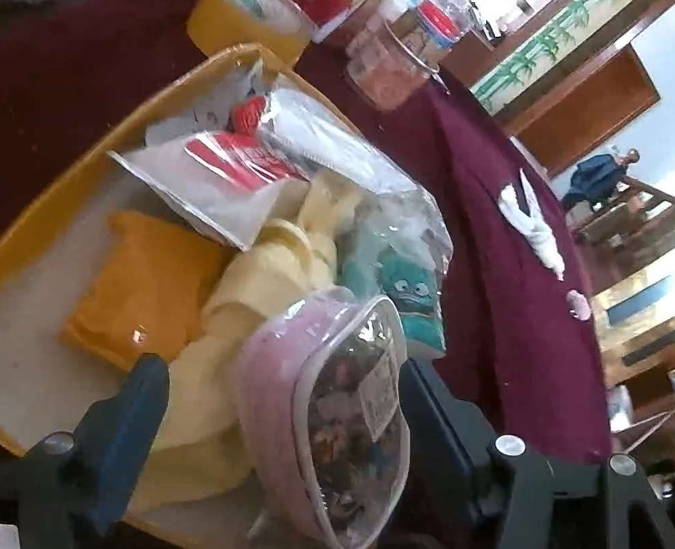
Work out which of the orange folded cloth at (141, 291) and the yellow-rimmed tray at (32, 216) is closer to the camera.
The yellow-rimmed tray.

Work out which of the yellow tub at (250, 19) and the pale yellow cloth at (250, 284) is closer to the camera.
The pale yellow cloth.

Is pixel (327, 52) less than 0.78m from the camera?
Yes.

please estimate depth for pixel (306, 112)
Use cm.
23.4cm.

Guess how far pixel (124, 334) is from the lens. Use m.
0.139m.

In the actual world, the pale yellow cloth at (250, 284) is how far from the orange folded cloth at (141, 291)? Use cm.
4.3cm.

